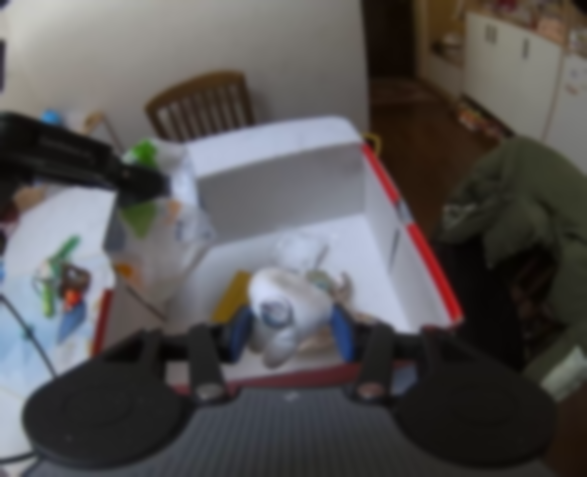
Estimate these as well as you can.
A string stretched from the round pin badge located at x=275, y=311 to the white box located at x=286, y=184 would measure 0.202 meters.
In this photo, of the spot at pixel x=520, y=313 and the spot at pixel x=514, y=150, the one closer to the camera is the spot at pixel x=514, y=150.
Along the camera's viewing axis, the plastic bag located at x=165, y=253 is 0.176 meters out.
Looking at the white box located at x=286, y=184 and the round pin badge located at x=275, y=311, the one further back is the white box.
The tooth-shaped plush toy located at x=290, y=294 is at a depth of 0.136 meters.
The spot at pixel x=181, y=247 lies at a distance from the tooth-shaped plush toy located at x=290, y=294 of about 0.090 meters.
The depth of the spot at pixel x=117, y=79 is 0.901 meters.
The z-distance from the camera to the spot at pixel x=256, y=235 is 0.356 meters.
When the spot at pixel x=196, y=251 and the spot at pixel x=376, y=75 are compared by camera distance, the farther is the spot at pixel x=376, y=75.
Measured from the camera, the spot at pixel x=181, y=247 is 0.179 meters away.
